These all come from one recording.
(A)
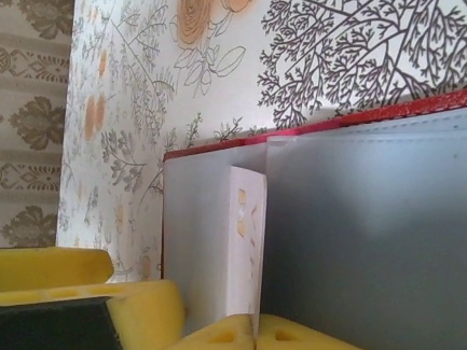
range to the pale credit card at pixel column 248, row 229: 4.6in
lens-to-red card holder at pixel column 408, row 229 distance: 3.0in
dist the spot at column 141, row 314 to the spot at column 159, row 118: 4.5in
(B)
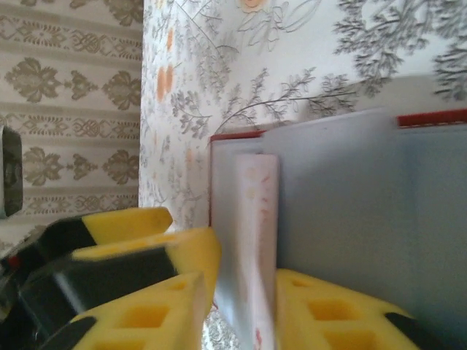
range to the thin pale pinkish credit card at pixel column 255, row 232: 3.8in
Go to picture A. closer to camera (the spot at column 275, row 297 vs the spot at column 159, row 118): the spot at column 275, row 297
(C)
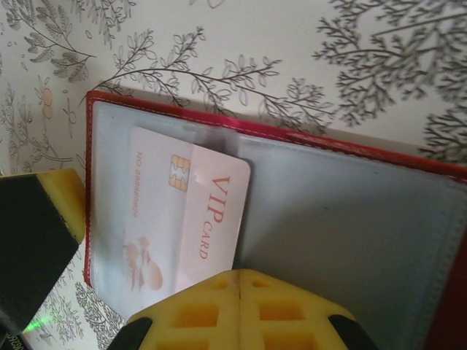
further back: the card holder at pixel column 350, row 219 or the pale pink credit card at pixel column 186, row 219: the pale pink credit card
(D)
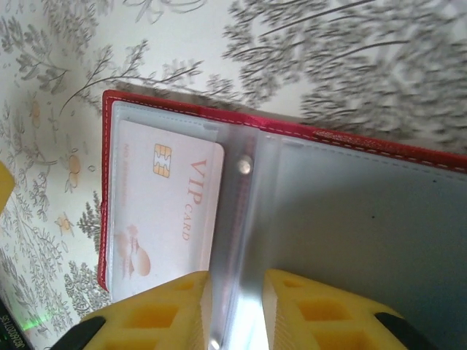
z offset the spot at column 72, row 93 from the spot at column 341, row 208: 3.2in
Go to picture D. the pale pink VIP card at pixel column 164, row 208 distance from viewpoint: 4.7in
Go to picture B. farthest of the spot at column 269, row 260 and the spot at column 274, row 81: the spot at column 274, row 81
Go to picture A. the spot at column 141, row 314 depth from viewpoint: 4.7in
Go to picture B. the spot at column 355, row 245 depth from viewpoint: 3.1in
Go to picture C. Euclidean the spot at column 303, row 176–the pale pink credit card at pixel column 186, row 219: 1.9in
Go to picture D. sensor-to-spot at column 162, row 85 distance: 4.6in
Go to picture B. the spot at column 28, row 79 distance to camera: 17.5in
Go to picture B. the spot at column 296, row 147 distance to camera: 3.8in
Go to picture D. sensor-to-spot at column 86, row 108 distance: 6.0in
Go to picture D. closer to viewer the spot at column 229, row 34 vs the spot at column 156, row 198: the spot at column 229, row 34
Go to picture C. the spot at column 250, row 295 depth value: 2.9in
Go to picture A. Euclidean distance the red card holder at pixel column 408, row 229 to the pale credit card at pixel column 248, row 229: 1.9in
